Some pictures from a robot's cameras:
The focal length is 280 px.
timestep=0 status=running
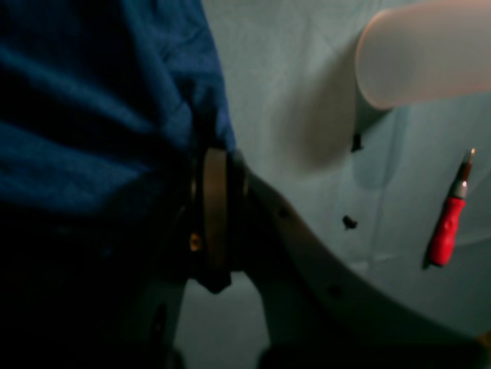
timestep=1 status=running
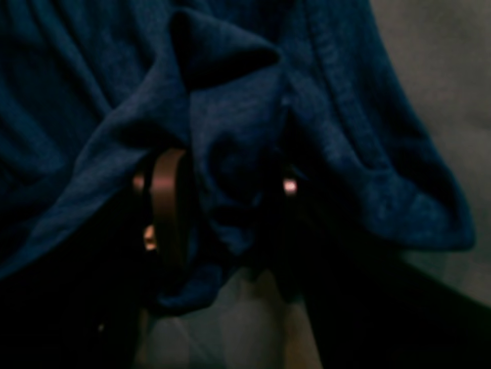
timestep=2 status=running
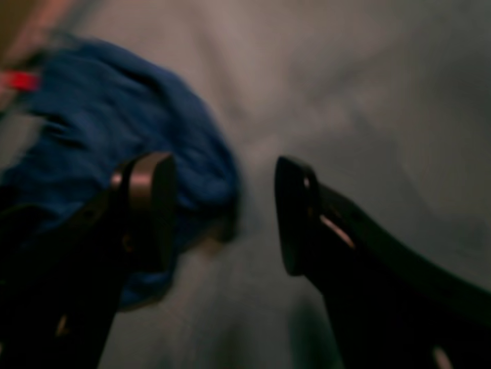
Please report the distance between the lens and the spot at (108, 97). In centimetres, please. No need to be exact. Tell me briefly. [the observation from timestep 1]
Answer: Measured from the camera, the spot at (108, 97) is 11cm away.
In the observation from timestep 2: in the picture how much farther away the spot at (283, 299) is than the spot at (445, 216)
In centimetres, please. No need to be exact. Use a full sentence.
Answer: How much farther the spot at (283, 299) is than the spot at (445, 216) from the camera: 3cm.
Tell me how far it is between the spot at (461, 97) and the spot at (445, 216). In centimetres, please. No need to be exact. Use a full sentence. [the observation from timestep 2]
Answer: Measured point to point, the spot at (461, 97) and the spot at (445, 216) are 6cm apart.
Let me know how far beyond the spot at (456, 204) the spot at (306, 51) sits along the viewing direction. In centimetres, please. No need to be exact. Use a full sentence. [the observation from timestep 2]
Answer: The offset in depth of the spot at (306, 51) relative to the spot at (456, 204) is 6cm.
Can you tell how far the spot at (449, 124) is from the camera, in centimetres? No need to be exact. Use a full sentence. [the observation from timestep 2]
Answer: The estimated depth of the spot at (449, 124) from the camera is 15cm.
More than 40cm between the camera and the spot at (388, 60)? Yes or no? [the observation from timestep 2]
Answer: No.
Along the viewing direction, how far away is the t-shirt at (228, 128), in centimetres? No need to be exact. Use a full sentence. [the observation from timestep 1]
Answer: The estimated depth of the t-shirt at (228, 128) from the camera is 9cm.
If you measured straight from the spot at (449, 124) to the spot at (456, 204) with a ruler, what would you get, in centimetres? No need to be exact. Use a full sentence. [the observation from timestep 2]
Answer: The estimated distance from the spot at (456, 204) to the spot at (449, 124) is 4cm.
